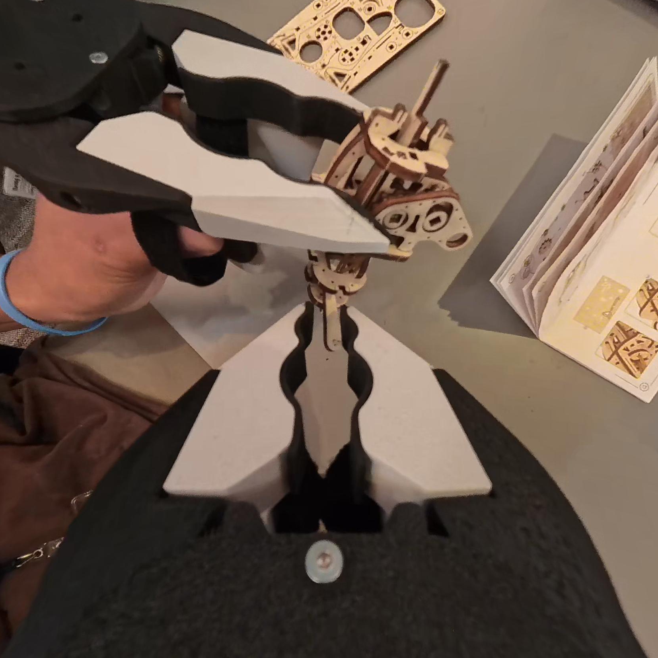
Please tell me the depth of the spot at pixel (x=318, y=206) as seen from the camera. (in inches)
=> Close to 4.1 inches.
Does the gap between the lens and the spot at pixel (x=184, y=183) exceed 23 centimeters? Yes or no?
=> No
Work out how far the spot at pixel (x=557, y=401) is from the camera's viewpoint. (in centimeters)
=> 25.4 centimeters, roughly.
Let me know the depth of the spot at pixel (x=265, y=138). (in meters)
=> Roughly 0.145 meters from the viewpoint.
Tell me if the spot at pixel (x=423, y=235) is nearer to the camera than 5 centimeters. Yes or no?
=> No
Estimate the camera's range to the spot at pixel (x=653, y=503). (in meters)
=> Maybe 0.239 meters.
